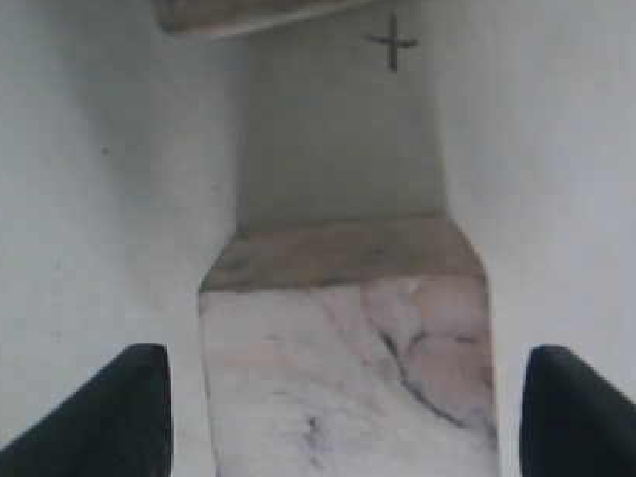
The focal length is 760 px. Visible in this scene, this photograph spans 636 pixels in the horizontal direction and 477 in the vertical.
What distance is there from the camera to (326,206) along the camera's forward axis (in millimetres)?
139

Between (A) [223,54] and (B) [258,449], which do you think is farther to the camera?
(A) [223,54]

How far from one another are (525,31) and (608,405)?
0.218 feet

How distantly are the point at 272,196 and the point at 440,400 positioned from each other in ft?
0.17

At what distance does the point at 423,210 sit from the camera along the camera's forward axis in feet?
0.46

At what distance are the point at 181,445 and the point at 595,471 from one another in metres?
0.08

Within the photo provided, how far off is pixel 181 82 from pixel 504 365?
7.9 centimetres

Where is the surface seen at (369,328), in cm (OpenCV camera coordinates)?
(0.7, 1.2, 10.2)

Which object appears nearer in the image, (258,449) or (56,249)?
(258,449)

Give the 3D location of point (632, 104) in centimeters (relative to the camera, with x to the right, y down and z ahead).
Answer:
(5.6, -2.4, 13.3)

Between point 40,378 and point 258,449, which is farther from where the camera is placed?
point 40,378

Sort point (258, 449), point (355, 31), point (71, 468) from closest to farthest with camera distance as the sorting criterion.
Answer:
point (71, 468) → point (258, 449) → point (355, 31)

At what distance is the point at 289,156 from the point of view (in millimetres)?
137

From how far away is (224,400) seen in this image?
0.346 feet

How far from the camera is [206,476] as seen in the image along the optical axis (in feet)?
0.50

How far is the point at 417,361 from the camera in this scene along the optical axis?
0.337ft

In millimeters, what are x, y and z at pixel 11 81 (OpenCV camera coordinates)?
(-54, -28, 137)

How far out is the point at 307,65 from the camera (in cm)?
13.4

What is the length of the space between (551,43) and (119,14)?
0.250 ft

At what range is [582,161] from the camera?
135 mm

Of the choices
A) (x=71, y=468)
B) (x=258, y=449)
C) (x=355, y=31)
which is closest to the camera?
(x=71, y=468)

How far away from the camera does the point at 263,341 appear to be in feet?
0.34

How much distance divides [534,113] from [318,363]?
63 millimetres
